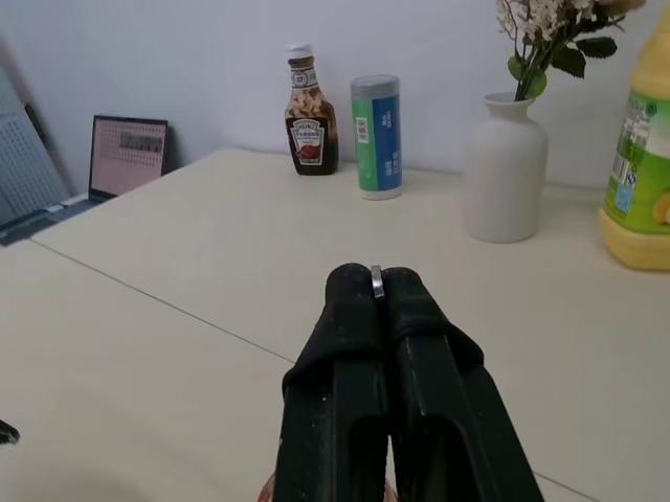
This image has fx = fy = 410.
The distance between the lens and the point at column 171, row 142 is one hundred one centimetres.
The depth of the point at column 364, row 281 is nine centimetres.
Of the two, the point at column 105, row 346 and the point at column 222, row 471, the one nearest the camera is the point at column 222, row 471.
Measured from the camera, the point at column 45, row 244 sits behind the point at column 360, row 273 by fifty centimetres.
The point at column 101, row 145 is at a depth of one hundred fourteen centimetres.
